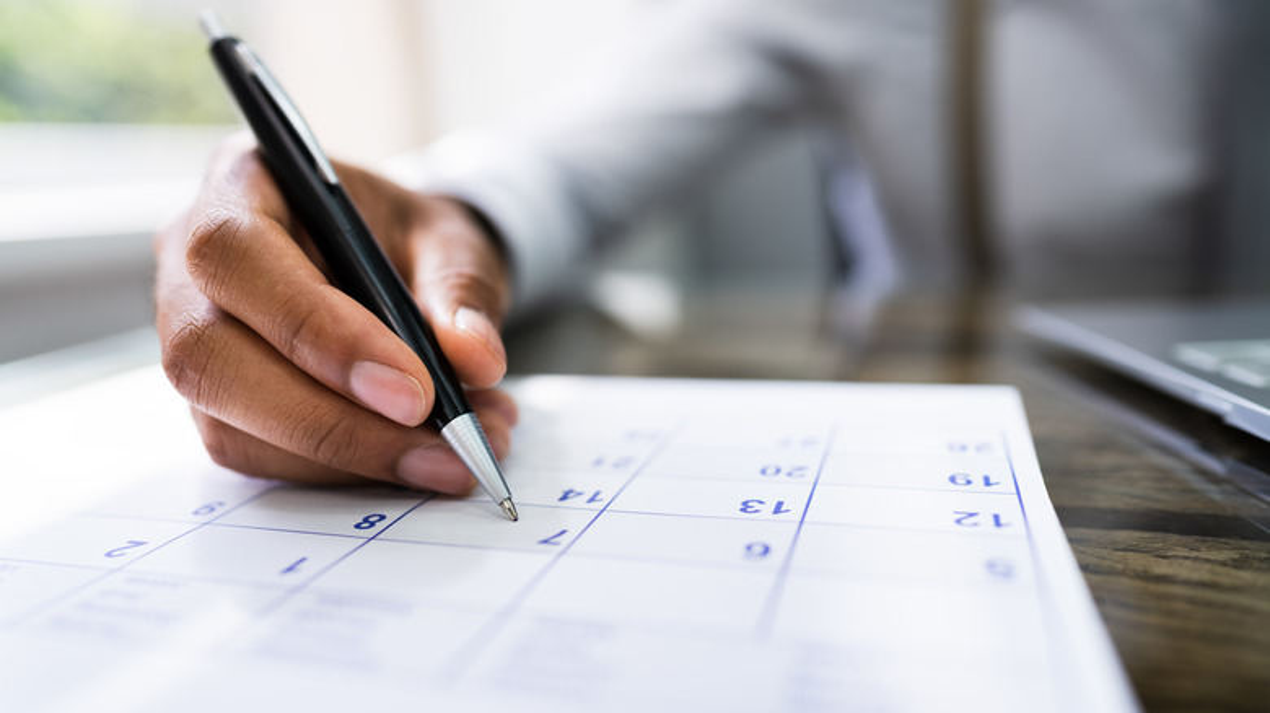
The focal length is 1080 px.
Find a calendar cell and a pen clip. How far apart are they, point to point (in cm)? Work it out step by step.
Calendar cell: at (912, 616), depth ~ 16.7 cm
Pen clip: at (289, 113), depth ~ 26.2 cm
Gap across the image ~ 16.1 cm
Depth gap = 26.2 - 16.7 = 9.5 cm
Distance = sqrt(gap across the image**2 + depth gap**2) = sqrt(16.1**2 + 9.5**2) = 18.7 cm
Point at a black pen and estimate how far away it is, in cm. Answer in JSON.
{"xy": [350, 244], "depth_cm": 23.6}
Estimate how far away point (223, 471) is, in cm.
24.6
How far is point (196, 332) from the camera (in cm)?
22.8
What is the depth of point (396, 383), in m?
0.21
